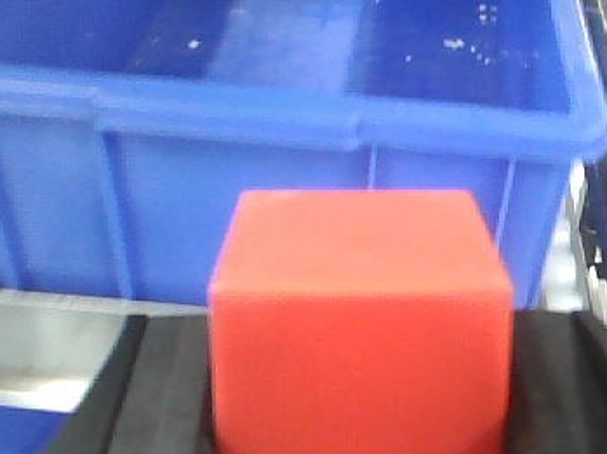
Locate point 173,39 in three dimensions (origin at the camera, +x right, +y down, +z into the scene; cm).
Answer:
(-11.7, -16.8, 76.7)

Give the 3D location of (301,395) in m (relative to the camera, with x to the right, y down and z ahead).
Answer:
(0.000, 0.019, 0.100)

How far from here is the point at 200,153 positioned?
1.423ft

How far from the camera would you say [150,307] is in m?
0.507

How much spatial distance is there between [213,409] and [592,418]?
4.2cm

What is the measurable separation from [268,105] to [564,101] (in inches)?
6.04

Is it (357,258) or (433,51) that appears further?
(433,51)

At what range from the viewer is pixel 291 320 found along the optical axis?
9.5 centimetres

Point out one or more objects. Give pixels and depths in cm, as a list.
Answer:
- red block (360,359): 9.8 cm

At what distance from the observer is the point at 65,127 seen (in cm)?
43.2

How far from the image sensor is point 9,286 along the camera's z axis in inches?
20.40

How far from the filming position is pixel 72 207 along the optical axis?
0.471 metres

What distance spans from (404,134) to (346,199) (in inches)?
11.23

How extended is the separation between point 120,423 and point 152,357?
12mm

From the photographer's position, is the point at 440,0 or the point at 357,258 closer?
the point at 357,258

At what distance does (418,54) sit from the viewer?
0.750 meters

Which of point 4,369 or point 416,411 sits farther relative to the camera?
point 4,369

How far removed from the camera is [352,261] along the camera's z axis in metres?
0.100
